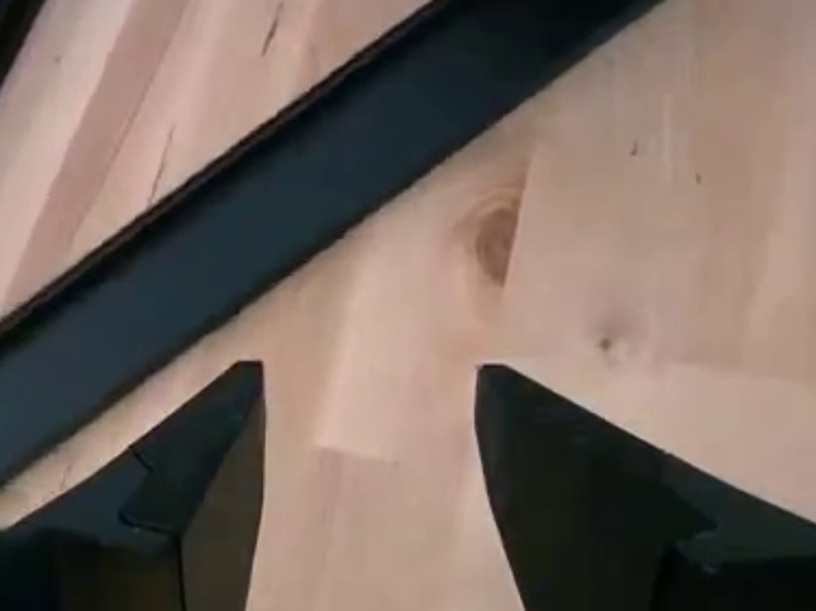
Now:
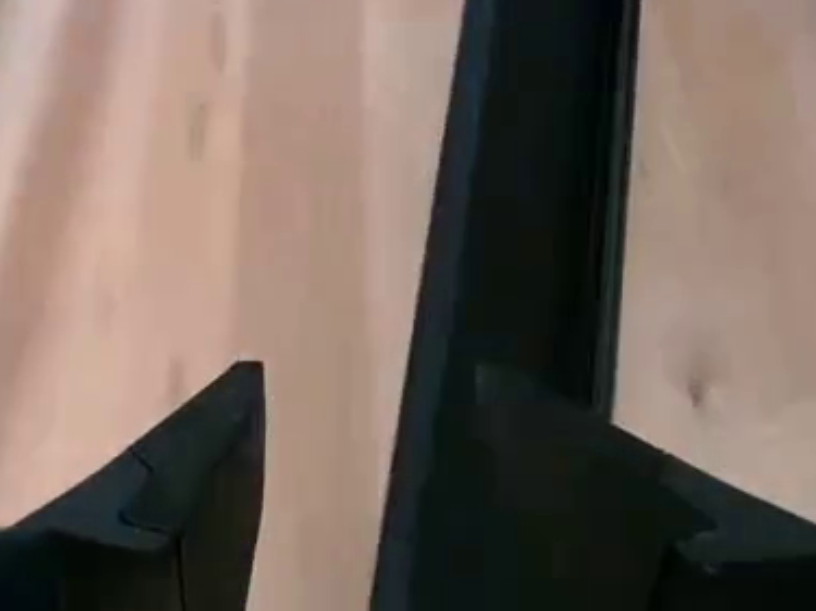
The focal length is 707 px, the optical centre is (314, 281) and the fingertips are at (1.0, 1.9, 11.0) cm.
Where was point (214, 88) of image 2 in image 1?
out of view
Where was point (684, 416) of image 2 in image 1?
[589, 360]
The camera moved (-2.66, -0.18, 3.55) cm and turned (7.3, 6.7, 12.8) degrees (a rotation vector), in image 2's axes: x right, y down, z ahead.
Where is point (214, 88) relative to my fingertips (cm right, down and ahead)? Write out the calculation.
In image 1: out of view, so can't triangulate
Estimated depth ≈ 25.2 cm
Right of the camera = (x - centre x) × depth / focal length = (214 - 314) × 25.2 / 707 = -3.6 cm
Down from the camera = (y - centre y) × depth / focal length = (88 - 281) × 25.2 / 707 = -6.9 cm
Offset = (right, down, depth) - fingertips = (-3.6, -6.9, 25.2) - (1.0, 1.9, 11.0) = (-4.6, -8.8, 14.2) cm
Between the fingers? no
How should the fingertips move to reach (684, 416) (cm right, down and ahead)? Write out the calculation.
In image 1: (589, 360)
Lens distortion: small
With the camera's turn undone = (589, 360) rotated by (-7.3, -6.7, -12.8) degrees = (522, 394)
Disparity in x = 522 - 684 = -162 px
Pixels from centre = 522 - 314 = 208 px
Depth = (focal length × move right - pixels from centre × move ahead) / disparity = (707 × (-2.66) - 208 × 3.55) / (-162) = (-1880.62 - 738.4) / (-162) = -2619.02 / (-162) = 16.2 cm
Right of the camera = (x - centre x) × depth / focal length = (684 - 314) × 16.2 / 707 = 8.5 cm
Down from the camera = (y - centre y) × depth / focal length = (416 - 281) × 16.2 / 707 = 3.1 cm
Offset = (right, down, depth) - fingertips = (8.5, 3.1, 16.2) - (1.0, 1.9, 11.0) = (7.5, 1.2, 5.2) cm
Between the fingers? no
